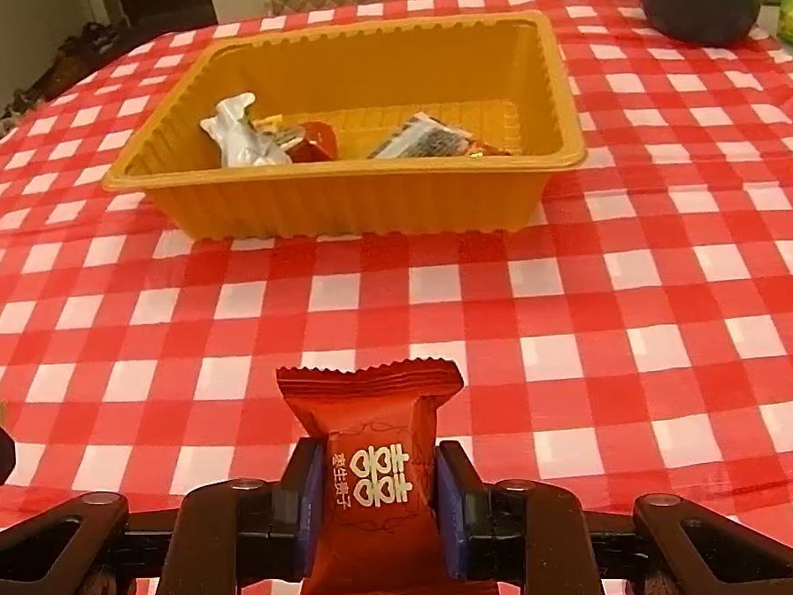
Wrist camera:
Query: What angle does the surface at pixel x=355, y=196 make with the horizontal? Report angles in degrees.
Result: 74 deg
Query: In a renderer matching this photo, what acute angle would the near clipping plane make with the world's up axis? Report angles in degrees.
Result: 45 deg
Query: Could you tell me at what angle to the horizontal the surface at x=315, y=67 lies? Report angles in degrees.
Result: 74 deg
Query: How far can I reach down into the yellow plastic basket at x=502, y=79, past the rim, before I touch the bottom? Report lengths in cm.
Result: 6.4 cm
